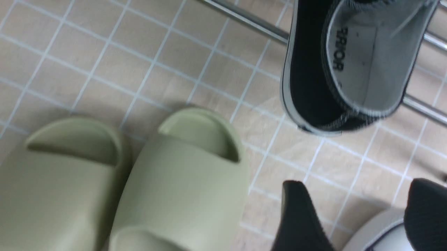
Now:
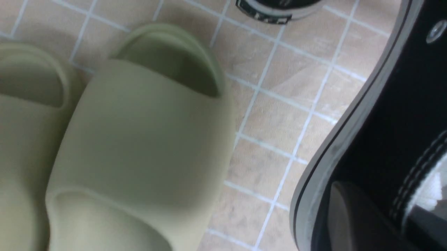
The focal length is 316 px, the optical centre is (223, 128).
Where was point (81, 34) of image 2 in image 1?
[129, 109]
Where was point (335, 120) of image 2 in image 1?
[326, 179]
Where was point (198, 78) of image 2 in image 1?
[222, 148]
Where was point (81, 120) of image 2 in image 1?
[140, 184]
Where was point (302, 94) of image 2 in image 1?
[301, 159]
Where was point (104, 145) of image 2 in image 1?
[160, 205]
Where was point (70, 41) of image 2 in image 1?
[120, 114]
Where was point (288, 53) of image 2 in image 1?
[290, 127]
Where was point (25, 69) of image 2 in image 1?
[86, 138]
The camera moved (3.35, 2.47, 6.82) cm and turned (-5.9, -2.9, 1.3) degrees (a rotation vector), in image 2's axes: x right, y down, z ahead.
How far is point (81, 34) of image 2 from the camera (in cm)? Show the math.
Same point in image 1: (129, 109)
Lens distortion: small
Without the rotation = (129, 109) rotated by (5.9, 2.9, -1.3) degrees = (144, 78)
Parallax in x = 144 - 81 = 63 px
Pixels from centre = 144 - 223 = -79 px
Depth = (focal length * move right - pixels from centre * move ahead) / parallax = (316 * 3.35 - (-79) * 6.82) / 63 = (1058.6 - (-538.78)) / 63 = 1597.38 / 63 = 25.4 cm
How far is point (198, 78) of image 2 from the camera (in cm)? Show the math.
Same point in image 1: (222, 148)
Lens distortion: small
Without the rotation = (222, 148) rotated by (5.9, 2.9, -1.3) degrees = (238, 115)
Parallax in x = 238 - 198 = 40 px
Pixels from centre = 238 - 223 = 15 px
Depth = (focal length * move right - pixels from centre * move ahead) / parallax = (316 * 3.35 - 15 * 6.82) / 40 = (1058.6 - 102.3) / 40 = 956.3 / 40 = 23.9 cm
